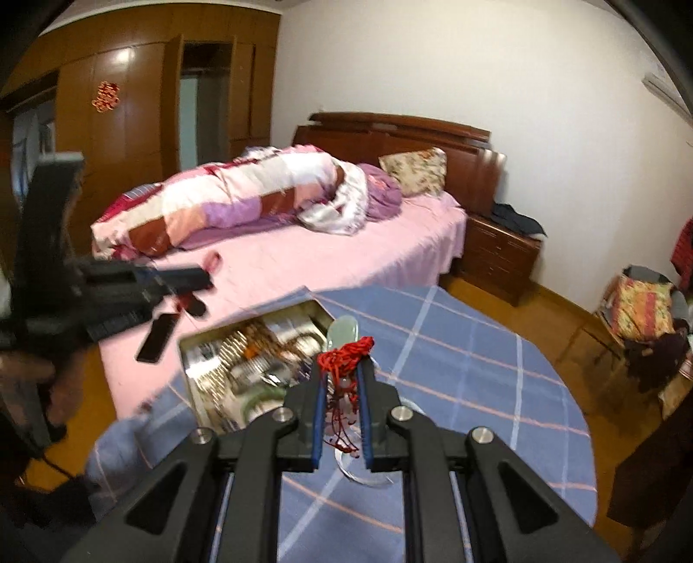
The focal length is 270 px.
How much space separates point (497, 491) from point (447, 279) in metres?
1.802

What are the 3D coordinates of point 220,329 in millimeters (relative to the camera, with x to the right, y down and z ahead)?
(-143, 41, 300)

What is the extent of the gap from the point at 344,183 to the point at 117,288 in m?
1.172

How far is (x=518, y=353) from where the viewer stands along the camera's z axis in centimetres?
35.1

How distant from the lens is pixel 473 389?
305 millimetres

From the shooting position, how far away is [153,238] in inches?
30.02

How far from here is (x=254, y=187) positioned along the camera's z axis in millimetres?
915

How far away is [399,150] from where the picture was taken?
1.757m

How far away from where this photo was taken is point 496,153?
1366mm

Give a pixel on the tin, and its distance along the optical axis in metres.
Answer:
[240, 344], 0.305 metres

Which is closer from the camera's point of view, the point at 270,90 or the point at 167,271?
the point at 167,271

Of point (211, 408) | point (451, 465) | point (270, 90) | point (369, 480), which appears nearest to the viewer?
point (451, 465)

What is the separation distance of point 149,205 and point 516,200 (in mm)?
2181

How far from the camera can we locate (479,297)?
1.551 meters

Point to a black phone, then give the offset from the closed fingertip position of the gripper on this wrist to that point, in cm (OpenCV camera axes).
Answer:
(158, 337), offset (-9.5, -1.5, -1.4)

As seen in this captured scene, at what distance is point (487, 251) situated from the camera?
1508mm

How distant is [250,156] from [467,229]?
138.0 centimetres

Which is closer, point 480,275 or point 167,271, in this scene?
point 167,271

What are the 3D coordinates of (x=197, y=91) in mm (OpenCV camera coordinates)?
(-1826, -2662, 2322)

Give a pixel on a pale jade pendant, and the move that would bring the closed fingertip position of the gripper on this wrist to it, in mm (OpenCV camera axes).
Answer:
(342,331), offset (1, -18, 5)
